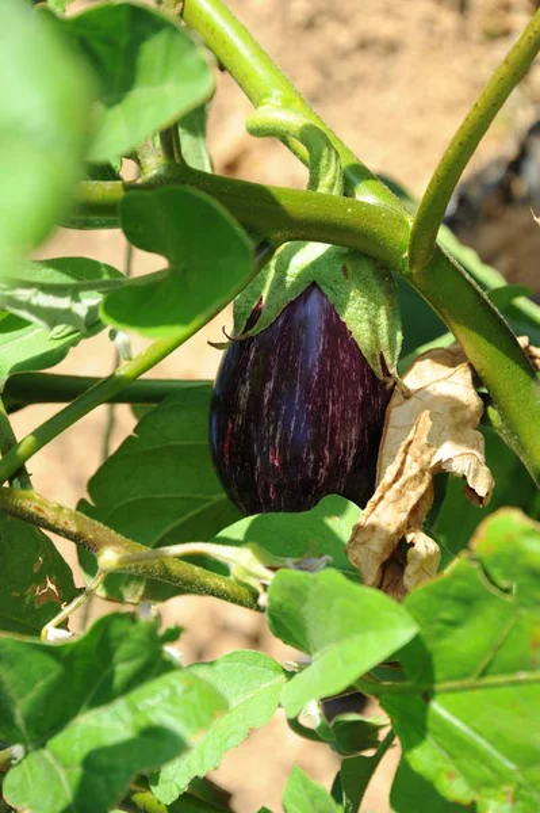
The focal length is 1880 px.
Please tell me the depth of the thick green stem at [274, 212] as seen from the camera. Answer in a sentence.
The distance from the camera to the thick green stem at [274, 212] is 70.9 cm.

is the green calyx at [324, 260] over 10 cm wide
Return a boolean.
false

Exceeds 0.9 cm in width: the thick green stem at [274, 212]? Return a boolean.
true

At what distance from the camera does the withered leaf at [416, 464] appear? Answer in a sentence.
The withered leaf at [416, 464] is at a depth of 79.5 cm.

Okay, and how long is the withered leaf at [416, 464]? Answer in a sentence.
Judging from the image, the withered leaf at [416, 464] is about 10.7 cm long.

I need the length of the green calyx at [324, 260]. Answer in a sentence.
The object referred to as the green calyx at [324, 260] is roughly 12.8 cm long.

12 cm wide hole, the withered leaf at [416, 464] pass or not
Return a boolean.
true

